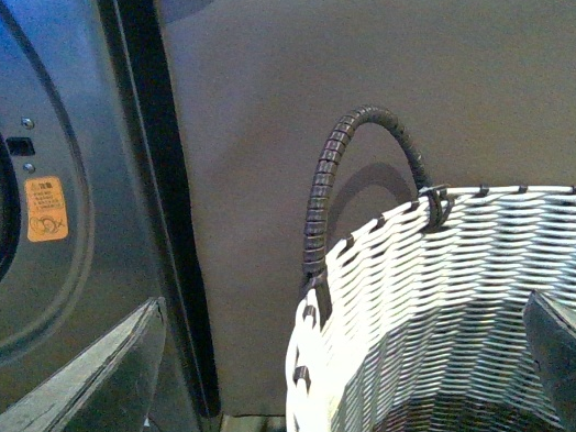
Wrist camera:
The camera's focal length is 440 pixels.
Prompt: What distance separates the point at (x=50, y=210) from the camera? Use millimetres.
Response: Approximately 369 millimetres

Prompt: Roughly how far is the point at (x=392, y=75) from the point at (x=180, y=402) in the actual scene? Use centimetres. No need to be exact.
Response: Approximately 40 centimetres

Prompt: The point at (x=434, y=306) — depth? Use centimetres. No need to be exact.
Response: Approximately 39 centimetres

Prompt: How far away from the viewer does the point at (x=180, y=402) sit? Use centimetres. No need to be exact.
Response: Approximately 49 centimetres

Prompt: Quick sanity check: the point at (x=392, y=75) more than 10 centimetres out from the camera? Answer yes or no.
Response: Yes

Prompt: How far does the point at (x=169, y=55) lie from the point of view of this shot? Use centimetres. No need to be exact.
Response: Approximately 32 centimetres

